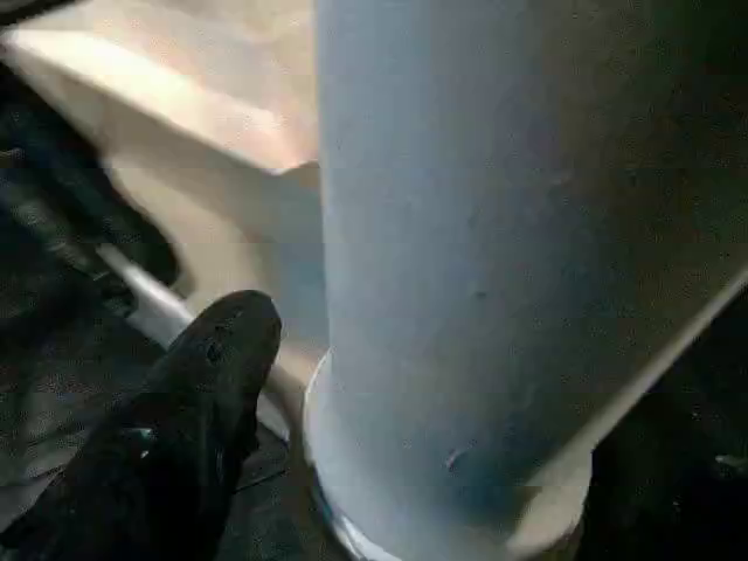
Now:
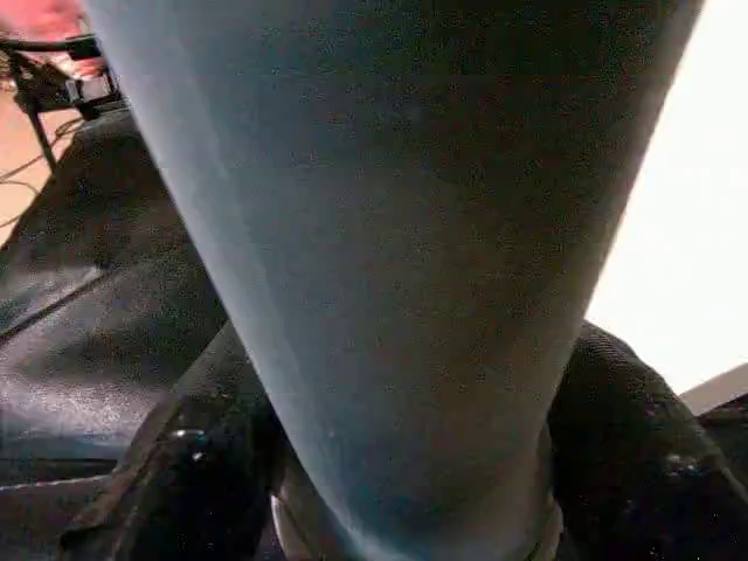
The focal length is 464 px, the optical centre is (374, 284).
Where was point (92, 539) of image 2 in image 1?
on the gripper
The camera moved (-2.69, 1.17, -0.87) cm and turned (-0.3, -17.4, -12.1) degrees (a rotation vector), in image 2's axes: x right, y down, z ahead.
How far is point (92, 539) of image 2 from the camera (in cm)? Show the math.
Match in image 1: it moves with the camera, so can't triangulate
Estimated depth ≈ 5.5 cm
